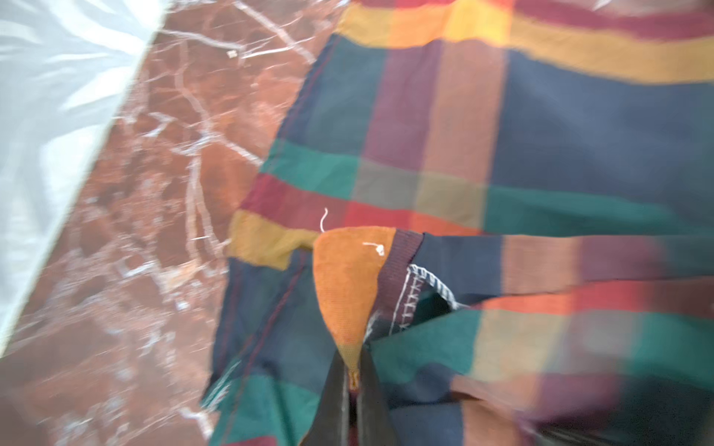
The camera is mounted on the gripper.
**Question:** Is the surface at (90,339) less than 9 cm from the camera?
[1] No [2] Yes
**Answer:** 1

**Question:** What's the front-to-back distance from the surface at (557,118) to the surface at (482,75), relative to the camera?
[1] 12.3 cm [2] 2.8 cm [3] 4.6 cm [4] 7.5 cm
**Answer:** 2

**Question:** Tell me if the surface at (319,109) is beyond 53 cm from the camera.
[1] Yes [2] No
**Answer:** 2

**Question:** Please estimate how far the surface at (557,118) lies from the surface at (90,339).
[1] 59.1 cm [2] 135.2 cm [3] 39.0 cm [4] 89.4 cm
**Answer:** 3

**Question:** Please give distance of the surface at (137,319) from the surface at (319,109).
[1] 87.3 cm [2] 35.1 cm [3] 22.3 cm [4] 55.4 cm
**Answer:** 3

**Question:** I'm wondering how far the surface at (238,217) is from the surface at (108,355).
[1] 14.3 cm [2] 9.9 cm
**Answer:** 1

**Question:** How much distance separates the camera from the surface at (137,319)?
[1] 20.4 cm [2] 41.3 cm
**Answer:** 1

